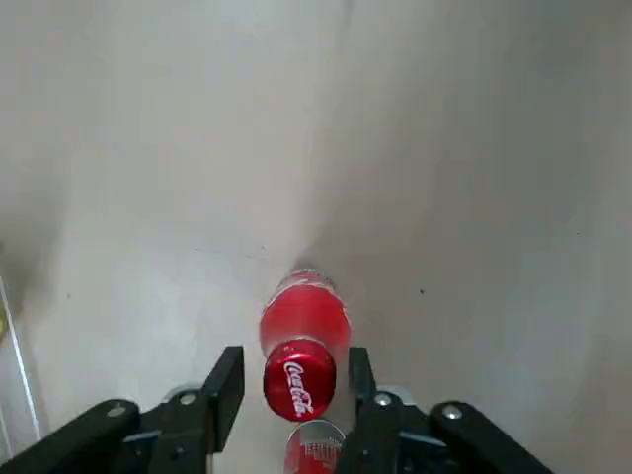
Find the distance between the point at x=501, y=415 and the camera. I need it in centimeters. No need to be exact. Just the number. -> 33
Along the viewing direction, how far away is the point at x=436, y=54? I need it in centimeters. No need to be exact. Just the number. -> 32
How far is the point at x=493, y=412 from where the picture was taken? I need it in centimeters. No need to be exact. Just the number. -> 33
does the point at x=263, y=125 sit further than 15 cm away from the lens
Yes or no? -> Yes.
